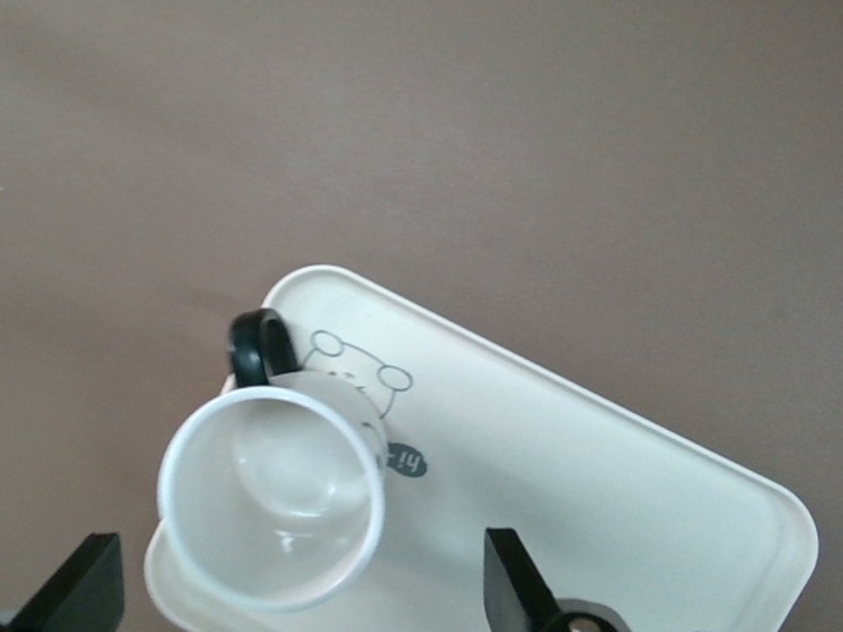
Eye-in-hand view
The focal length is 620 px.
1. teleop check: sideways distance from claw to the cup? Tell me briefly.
Looks like 0.030 m left.
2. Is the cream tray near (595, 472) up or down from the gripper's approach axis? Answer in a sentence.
Move down.
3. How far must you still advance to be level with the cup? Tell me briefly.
About 0.175 m.
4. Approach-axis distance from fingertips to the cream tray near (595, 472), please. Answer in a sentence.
It's 0.156 m.
